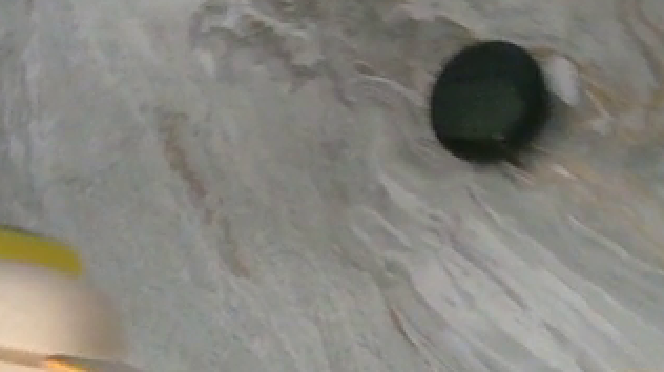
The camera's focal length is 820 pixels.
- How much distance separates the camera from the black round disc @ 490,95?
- approx. 31.3 cm
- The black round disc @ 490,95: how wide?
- approx. 4.7 cm
